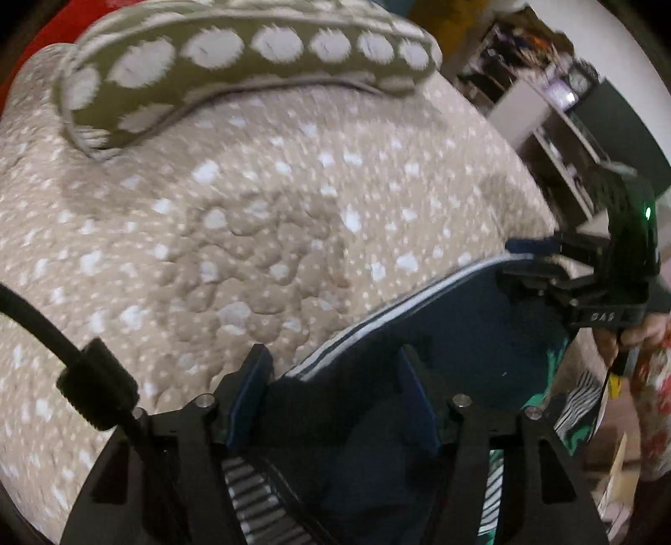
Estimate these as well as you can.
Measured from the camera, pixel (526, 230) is 23.3 cm away.
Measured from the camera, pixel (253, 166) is 15.7 cm away.
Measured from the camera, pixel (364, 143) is 20.2 cm away.
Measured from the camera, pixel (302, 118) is 19.2 cm away.
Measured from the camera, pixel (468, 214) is 21.2 cm away.
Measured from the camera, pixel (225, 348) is 11.6 cm away.
